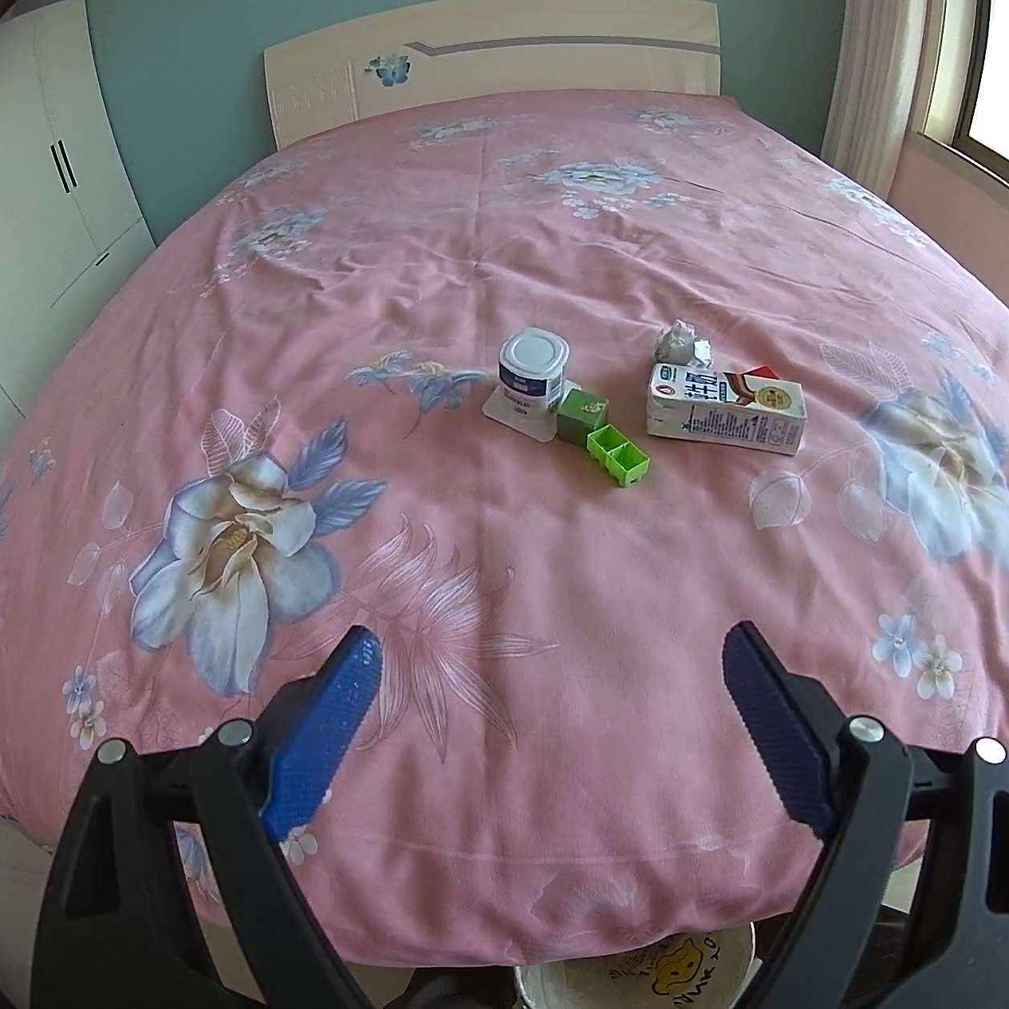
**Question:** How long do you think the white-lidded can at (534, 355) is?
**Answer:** I make the white-lidded can at (534, 355) about 66 millimeters.

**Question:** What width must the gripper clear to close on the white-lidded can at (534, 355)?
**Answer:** Just about 45 millimeters.

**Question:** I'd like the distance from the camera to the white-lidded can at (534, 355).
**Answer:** Estimated at 334 millimeters.

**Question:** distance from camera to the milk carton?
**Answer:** Depth: 328 millimeters.

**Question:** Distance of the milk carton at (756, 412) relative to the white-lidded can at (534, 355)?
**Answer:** Estimated: 164 millimeters.

